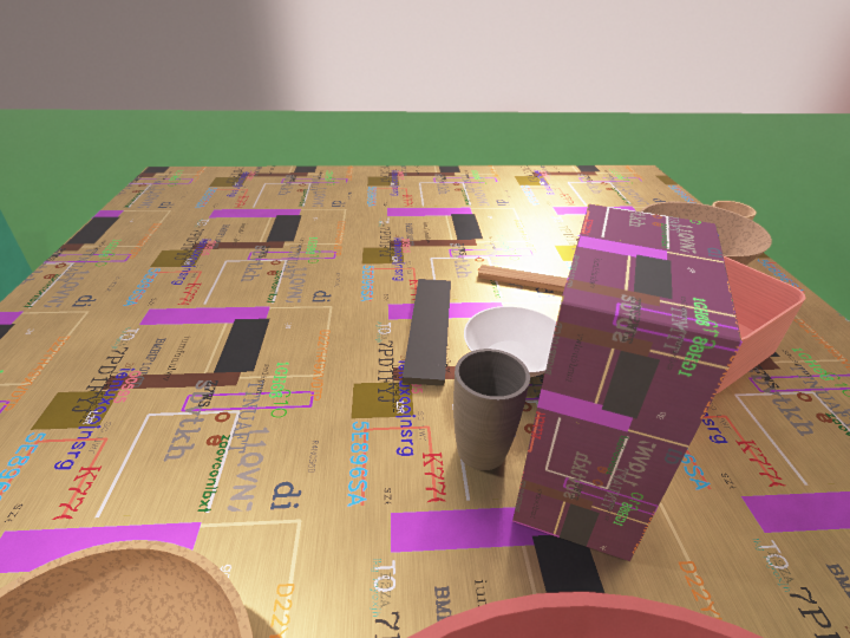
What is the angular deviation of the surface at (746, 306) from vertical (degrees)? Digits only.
0
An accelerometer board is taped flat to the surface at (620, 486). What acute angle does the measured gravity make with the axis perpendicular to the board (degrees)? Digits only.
90
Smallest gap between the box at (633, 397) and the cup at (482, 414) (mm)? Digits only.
9
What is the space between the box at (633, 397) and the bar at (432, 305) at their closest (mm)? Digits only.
75
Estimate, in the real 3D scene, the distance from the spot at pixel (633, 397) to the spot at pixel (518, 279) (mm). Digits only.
303
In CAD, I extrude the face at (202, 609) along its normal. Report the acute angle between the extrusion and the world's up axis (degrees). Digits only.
50
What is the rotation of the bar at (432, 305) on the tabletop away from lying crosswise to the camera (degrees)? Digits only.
86
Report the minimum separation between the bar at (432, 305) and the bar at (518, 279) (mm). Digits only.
34
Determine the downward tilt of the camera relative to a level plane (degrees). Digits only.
36
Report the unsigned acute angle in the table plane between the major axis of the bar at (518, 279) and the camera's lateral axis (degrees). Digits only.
16
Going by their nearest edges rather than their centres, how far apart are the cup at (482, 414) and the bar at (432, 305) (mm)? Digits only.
48
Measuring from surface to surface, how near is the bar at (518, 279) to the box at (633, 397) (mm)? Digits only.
161
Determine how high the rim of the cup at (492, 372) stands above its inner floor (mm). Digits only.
67
